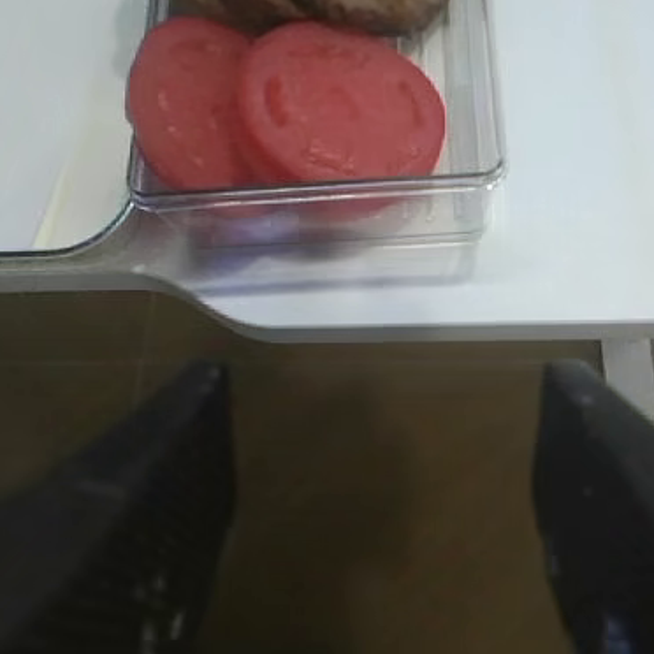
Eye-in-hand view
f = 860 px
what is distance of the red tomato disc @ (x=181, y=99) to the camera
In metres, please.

0.317 m

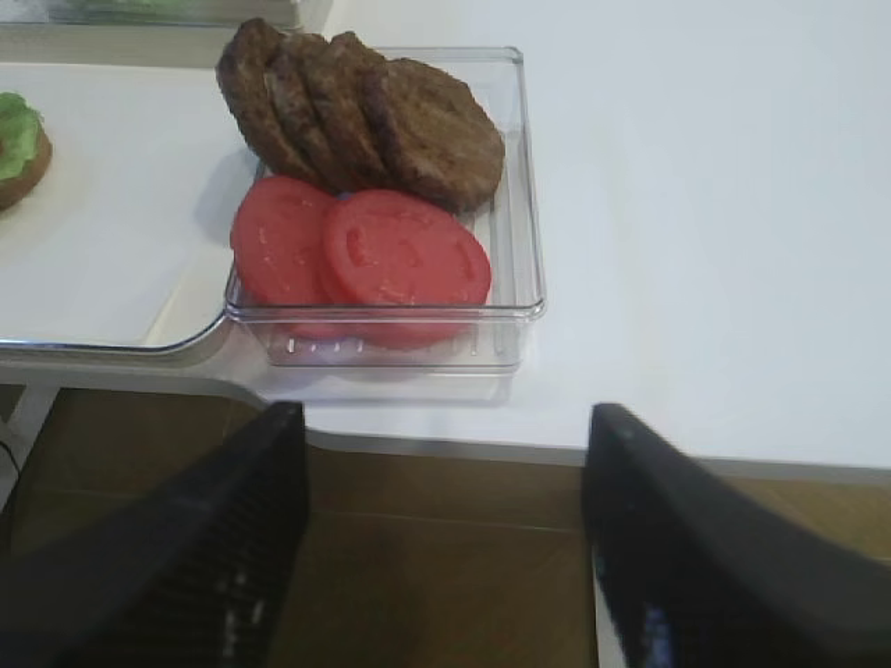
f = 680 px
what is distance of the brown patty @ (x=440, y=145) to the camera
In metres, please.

0.357 m

